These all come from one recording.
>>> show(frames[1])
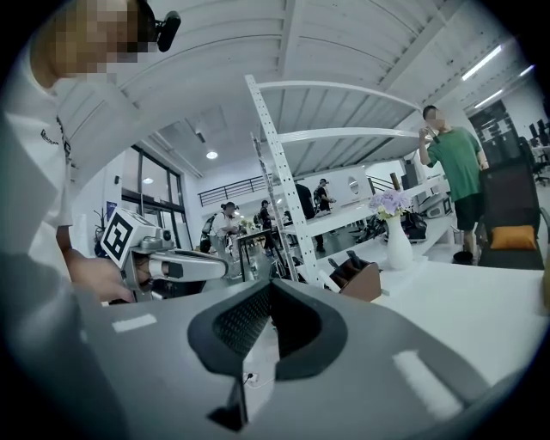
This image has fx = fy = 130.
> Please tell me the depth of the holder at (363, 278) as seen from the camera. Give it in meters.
0.305 m
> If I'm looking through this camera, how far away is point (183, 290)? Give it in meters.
0.169 m
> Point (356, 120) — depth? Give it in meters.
1.060 m
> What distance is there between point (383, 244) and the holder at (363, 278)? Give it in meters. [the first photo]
0.860 m
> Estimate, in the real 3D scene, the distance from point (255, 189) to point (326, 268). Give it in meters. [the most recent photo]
5.786 m
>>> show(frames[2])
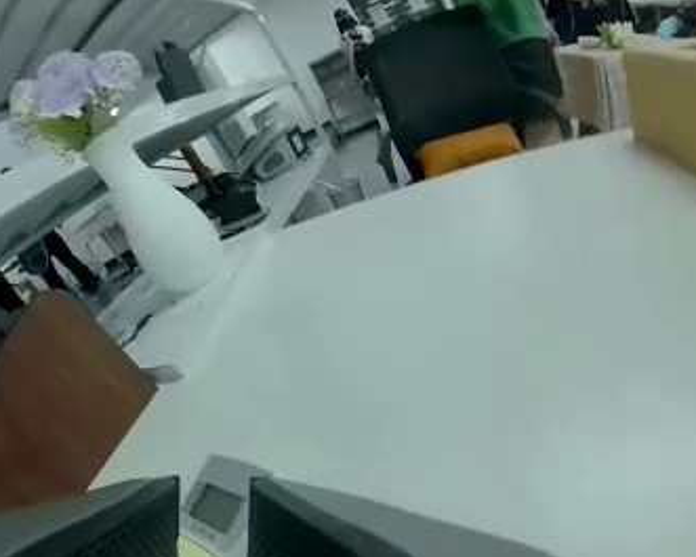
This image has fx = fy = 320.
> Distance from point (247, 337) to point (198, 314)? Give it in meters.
0.083 m
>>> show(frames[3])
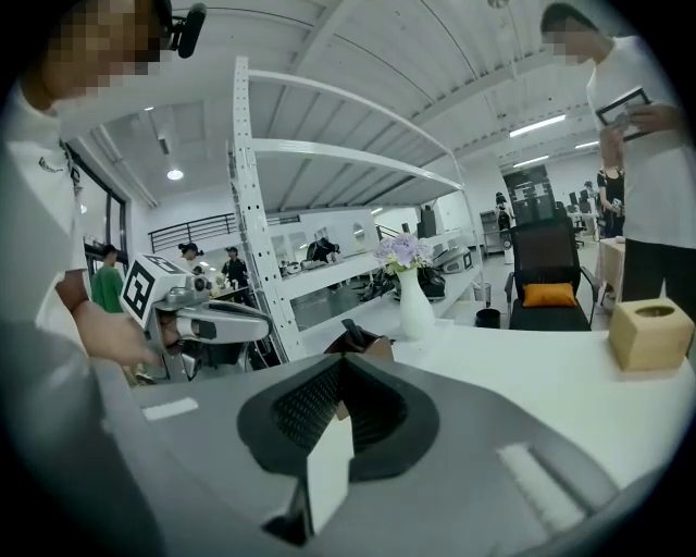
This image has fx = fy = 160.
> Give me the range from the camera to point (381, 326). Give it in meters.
0.825 m
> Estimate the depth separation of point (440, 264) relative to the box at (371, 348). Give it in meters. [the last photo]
1.250 m
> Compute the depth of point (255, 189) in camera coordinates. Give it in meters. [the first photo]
6.265 m
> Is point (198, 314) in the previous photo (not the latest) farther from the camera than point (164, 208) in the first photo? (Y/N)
N
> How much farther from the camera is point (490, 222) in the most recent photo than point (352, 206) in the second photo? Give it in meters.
3.045 m
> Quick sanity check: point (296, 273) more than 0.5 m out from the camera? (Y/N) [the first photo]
Y
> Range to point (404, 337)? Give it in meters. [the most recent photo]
0.463 m
